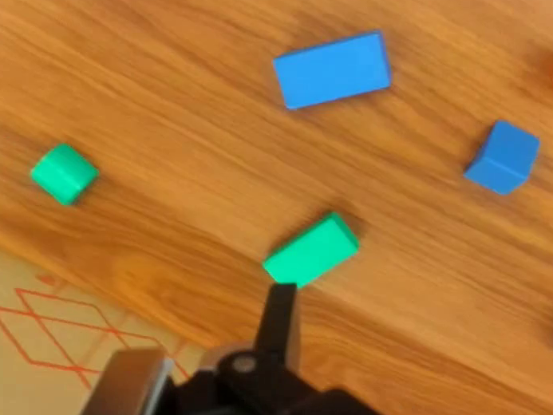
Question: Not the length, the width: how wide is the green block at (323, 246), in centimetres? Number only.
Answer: 3.0

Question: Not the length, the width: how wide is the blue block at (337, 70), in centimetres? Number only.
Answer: 3.0

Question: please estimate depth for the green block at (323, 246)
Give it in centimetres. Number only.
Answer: 37.6

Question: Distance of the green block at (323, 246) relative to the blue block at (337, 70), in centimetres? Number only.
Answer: 11.2

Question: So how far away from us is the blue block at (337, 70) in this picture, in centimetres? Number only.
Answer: 32.4

